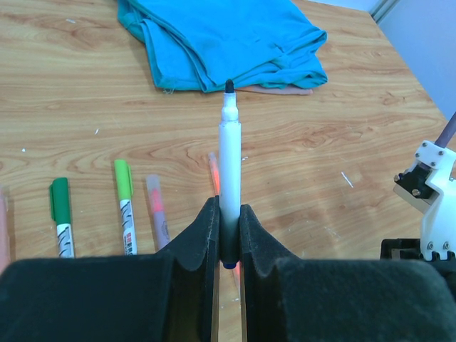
**Actual length of the white pen at [230, 125], please. (Unit: mm) No need to be exact. Tell me briefly.**
Looks like 80mm.

**Estimate the distance from the camera to the white pen at [230, 125]. (Unit: mm) No need to be exact. Tell me briefly.**
That's 107mm.

